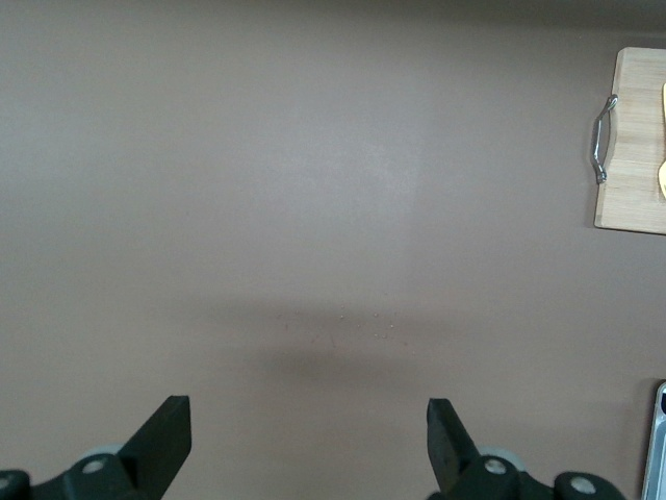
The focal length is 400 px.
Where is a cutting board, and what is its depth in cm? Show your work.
Pixel: (630, 202)
Edge pixels: (630, 48), (630, 230)
Size in pixels = 230 - 48 = 182 px
Physical size ≈ 24.1 cm
Distance from the camera = focal length × physical size / size in pixels = 400 × 24.1 / 182 = 53.0 cm
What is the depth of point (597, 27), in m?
0.534
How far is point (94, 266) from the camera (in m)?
0.583
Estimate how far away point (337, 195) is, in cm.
56.3
